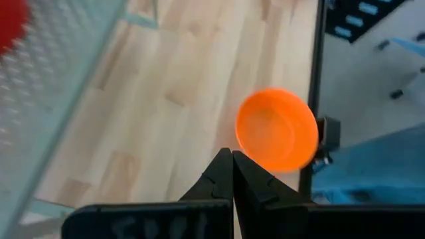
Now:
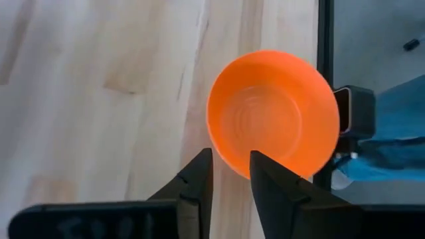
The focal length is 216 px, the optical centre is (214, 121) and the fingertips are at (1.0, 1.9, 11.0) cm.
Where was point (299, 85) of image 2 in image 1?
[294, 113]
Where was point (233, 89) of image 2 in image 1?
[251, 110]
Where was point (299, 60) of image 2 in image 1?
[296, 97]
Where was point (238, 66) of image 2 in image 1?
[257, 96]
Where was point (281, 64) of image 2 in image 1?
[284, 98]
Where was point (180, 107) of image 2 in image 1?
[213, 118]
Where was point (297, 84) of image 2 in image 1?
[293, 113]
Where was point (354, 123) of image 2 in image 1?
[327, 140]
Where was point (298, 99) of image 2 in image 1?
[293, 123]
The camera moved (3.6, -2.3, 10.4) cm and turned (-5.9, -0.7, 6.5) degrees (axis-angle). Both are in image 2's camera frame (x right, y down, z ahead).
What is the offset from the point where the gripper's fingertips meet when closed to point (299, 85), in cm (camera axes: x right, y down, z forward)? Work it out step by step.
In image 1: (294, 113)
Lens distortion: small
With the camera's turn undone = (294, 113) rotated by (5.9, 0.7, -6.5) degrees = (295, 81)
Parallax in x = 295 - 299 = -4 px, too small to triangulate
Estimated depth ≈ 21.5 cm
Right of the camera = (x - centre x) × depth / focal length = (299 - 214) × 21.5 / 216 = 8.5 cm
Down from the camera = (y - centre y) × depth / focal length = (85 - 121) × 21.5 / 216 = -3.6 cm
Offset = (right, down, depth) - fingertips = (8.5, -3.6, 21.5) - (1.0, 1.9, 11.0) = (7.5, -5.5, 10.5) cm
Between the fingers? no
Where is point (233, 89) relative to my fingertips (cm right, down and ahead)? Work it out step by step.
In image 1: (251, 110)
Lens distortion: small
With the camera's turn undone = (251, 110) rotated by (5.9, 0.7, -6.5) degrees = (251, 83)
Parallax in x = 251 - 233 = 18 px
Pixels from centre = 251 - 214 = 37 px
Depth = (focal length × move right - pixels from centre × move ahead) / parallax = (216 × 3.6 - 37 × 10.4) / 18 = (777.6 - 384.8) / 18 = 392.8 / 18 = 21.8 cm
Right of the camera = (x - centre x) × depth / focal length = (233 - 214) × 21.8 / 216 = 1.9 cm
Down from the camera = (y - centre y) × depth / focal length = (89 - 121) × 21.8 / 216 = -3.2 cm
Offset = (right, down, depth) - fingertips = (1.9, -3.2, 21.8) - (1.0, 1.9, 11.0) = (0.9, -5.1, 10.8) cm
Between the fingers? no
